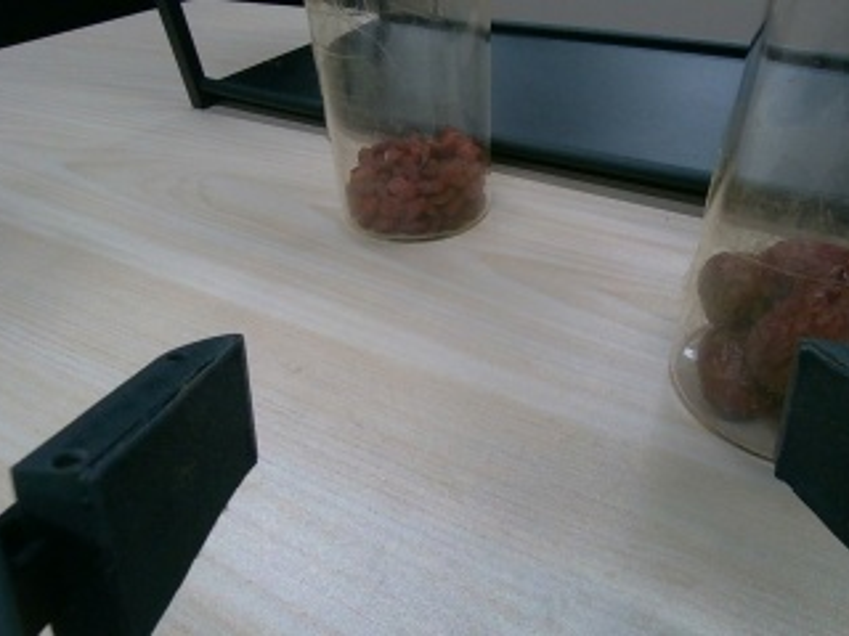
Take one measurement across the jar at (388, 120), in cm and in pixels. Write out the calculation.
Real size ≈ 6.3 cm
Opposite edges: (327, 120), (489, 120)
Size in pixels = 489 − 327 = 162 px
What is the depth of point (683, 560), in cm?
13.0
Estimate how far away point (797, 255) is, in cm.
12.0
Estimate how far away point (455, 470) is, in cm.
15.2
